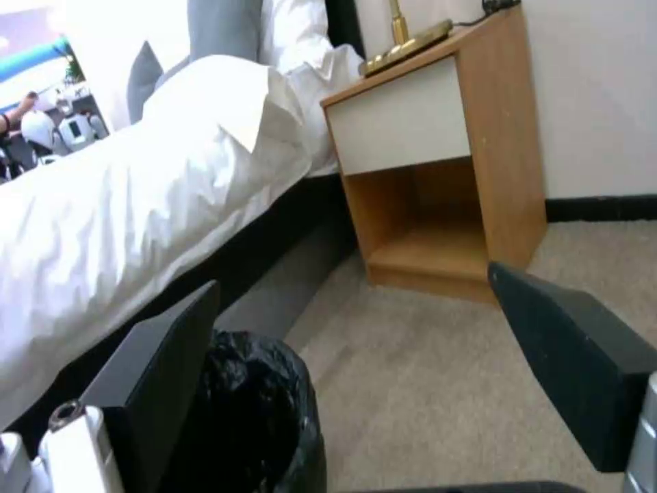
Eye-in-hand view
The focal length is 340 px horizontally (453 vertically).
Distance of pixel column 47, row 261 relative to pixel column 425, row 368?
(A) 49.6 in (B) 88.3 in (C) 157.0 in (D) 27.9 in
(D) 27.9 in
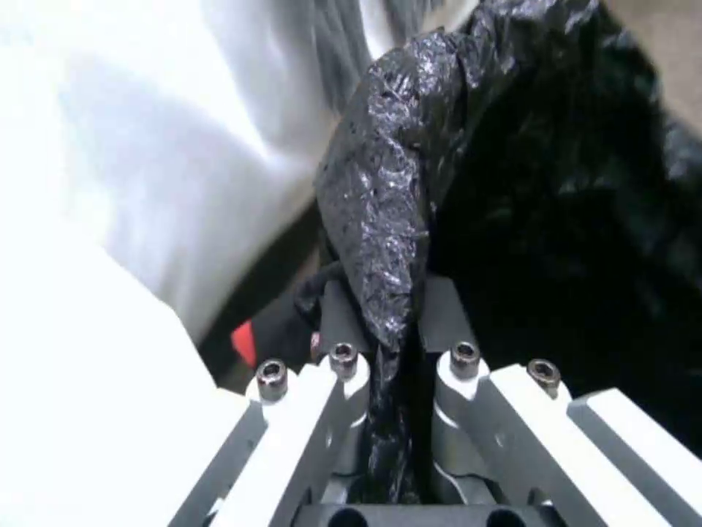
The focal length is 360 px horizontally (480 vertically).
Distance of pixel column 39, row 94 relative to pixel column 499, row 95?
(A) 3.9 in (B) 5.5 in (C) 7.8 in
(C) 7.8 in
